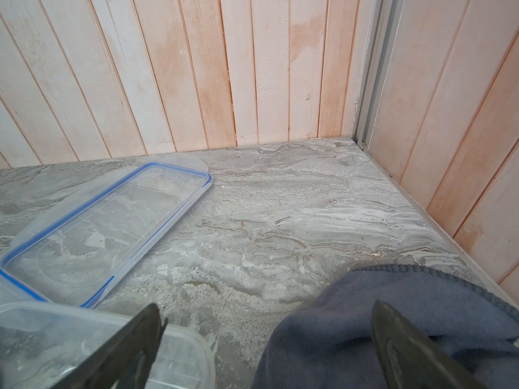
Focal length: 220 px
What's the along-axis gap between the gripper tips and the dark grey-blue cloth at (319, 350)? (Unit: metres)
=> Approximately 0.018m.
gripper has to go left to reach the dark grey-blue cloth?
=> Nope.
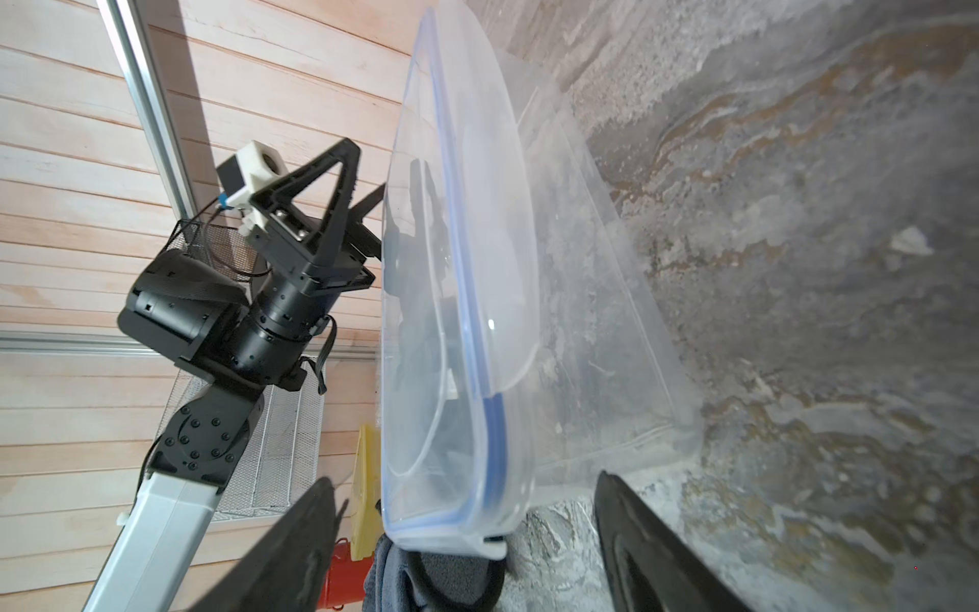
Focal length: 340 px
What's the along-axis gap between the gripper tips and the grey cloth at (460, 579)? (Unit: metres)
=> Approximately 0.055m.
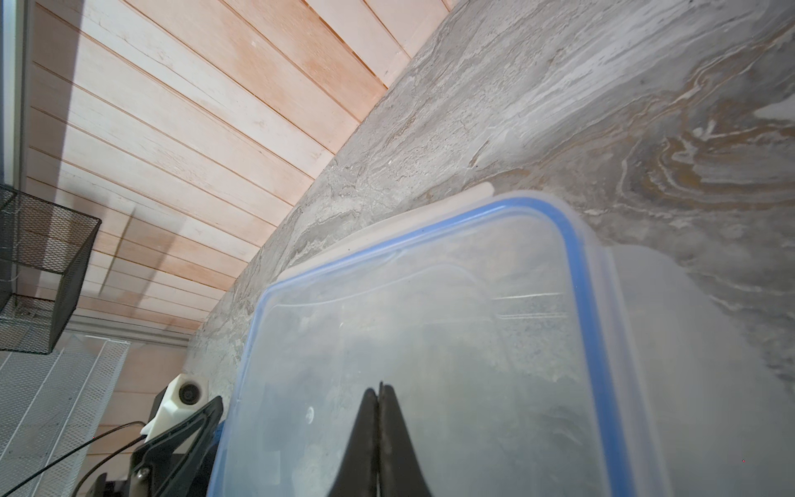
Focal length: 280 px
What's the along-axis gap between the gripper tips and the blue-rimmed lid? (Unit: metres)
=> Approximately 0.094m.
